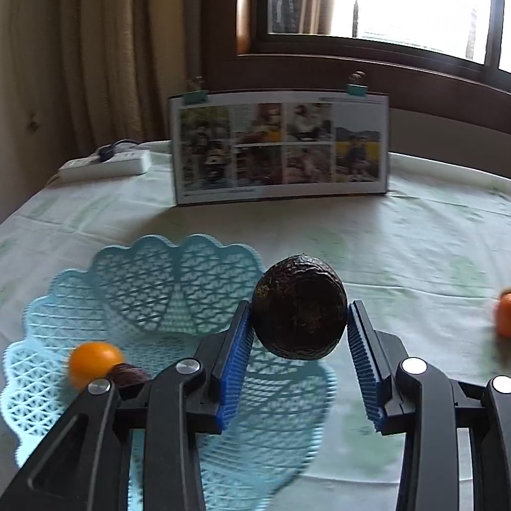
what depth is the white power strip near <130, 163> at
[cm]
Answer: ~45.1cm.
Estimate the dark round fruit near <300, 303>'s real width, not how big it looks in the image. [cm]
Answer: ~3.6cm.
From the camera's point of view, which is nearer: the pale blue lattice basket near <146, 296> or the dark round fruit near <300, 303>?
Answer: The dark round fruit.
